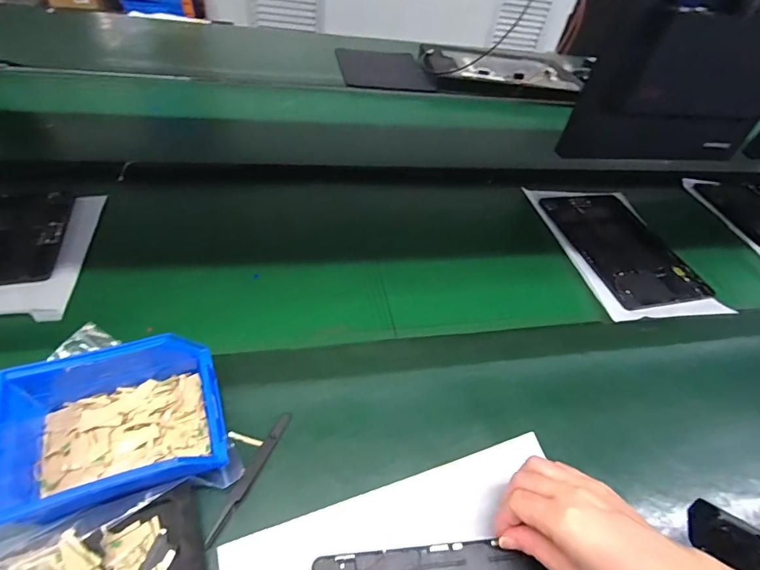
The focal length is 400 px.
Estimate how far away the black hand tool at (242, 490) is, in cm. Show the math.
Edges: (290, 413), (205, 546)
True span across the view ≈ 13.2 cm
Span in the image = sqrt((290 - 205)^2 + (546 - 413)^2) = 158 px
Distance from the camera = focal length * true span / span in the image = 400 * 13.2 / 158 = 33.4 cm
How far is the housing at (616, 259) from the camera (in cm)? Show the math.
Edges: (539, 201), (714, 296)
True span across the view ≈ 29.4 cm
Span in the image = sqrt((714 - 539)^2 + (296 - 201)^2) = 199 px
Distance from the camera = focal length * true span / span in the image = 400 * 29.4 / 199 = 59.1 cm
